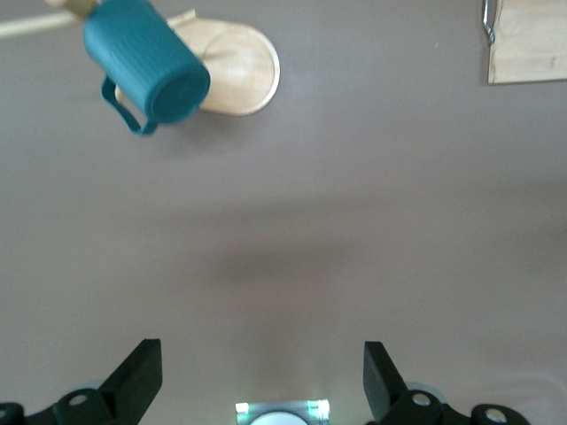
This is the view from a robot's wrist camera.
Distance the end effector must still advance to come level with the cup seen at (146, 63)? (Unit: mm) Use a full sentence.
Along the gripper's pointing direction, the cup seen at (146, 63) lies ahead of the fingertips by 170 mm.

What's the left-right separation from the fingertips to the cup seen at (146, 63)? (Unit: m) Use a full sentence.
Compared with the fingertips, the cup seen at (146, 63) sits off to the side by 0.120 m to the left.

